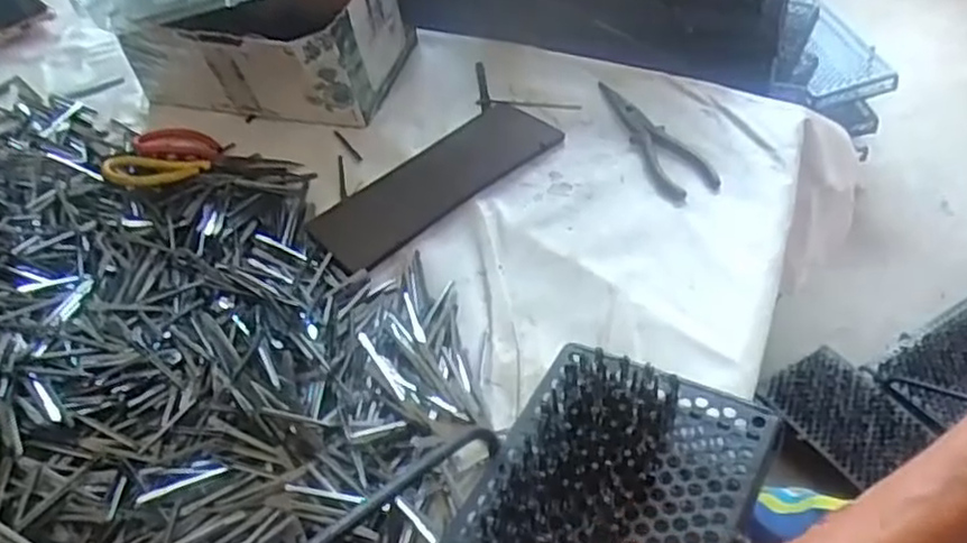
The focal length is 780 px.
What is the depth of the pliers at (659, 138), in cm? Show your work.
Edge pixels: (598, 87), (721, 182)
Real size across the view ≈ 15.2 cm
Size in the image = √((721 - 598)² + (182 - 87)²) = 155 px
Depth = focal length · real size / size in the image = 780 · 15.2 / 155 = 76.5 cm
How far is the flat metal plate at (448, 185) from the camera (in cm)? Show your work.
Edge pixels: (327, 250), (537, 117)
Real size across the view ≈ 24.1 cm
Size in the image = √((537 - 327)² + (250 - 117)²) = 249 px
Depth = focal length · real size / size in the image = 780 · 24.1 / 249 = 75.5 cm
